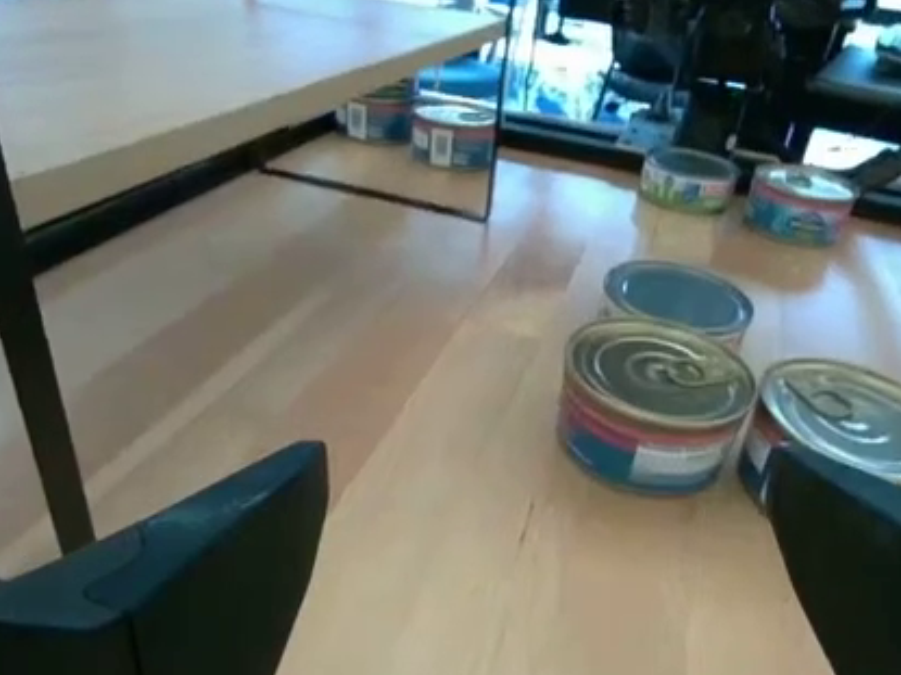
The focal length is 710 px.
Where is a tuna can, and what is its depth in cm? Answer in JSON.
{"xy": [656, 387], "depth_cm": 29.9}
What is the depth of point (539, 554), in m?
0.27
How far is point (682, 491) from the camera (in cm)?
30.3
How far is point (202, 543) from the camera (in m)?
0.07
